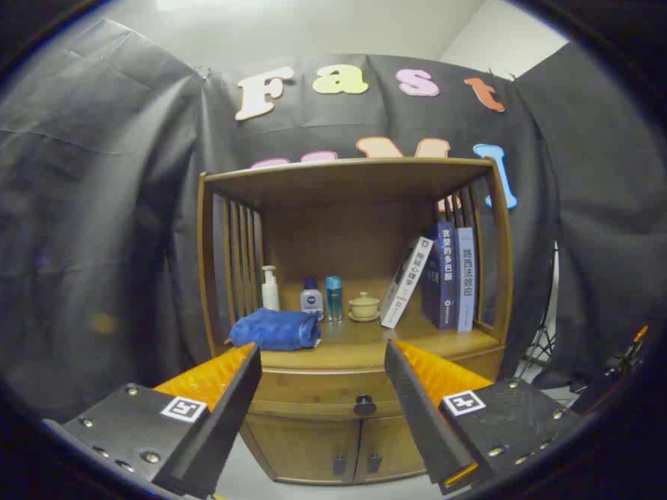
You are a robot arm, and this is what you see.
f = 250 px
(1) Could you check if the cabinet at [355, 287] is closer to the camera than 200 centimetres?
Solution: Yes
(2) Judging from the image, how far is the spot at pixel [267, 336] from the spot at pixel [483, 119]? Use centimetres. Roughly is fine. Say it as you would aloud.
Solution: One hundred eighty-two centimetres
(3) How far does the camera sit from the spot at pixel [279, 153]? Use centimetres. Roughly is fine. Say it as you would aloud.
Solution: One hundred eighteen centimetres
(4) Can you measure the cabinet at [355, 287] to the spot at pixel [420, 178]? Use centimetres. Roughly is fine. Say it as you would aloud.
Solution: Fifty-two centimetres
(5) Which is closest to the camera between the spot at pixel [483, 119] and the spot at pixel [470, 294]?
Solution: The spot at pixel [470, 294]
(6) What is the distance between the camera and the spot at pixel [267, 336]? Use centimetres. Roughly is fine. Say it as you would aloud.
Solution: Fifty-five centimetres
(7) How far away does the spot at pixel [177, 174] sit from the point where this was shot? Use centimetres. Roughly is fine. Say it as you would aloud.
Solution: One hundred three centimetres
